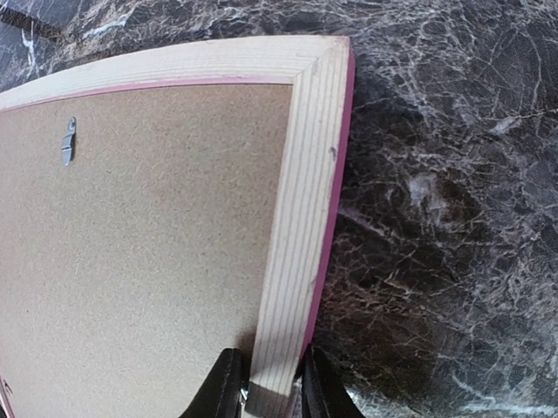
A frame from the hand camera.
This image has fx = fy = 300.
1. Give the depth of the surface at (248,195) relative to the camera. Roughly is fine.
~9 cm.
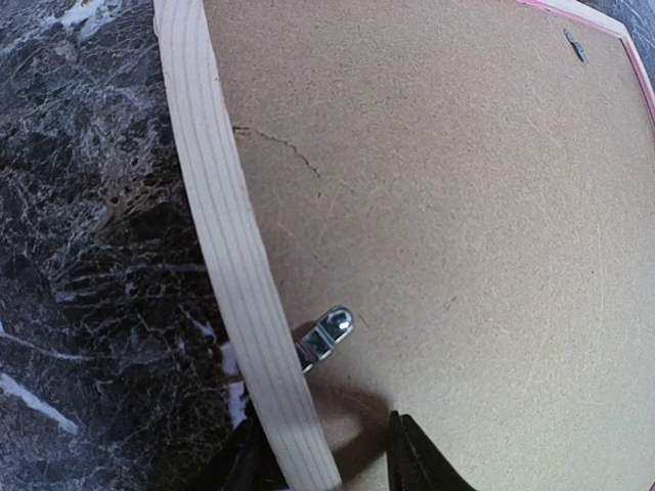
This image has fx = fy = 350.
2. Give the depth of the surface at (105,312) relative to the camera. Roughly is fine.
~9 cm.
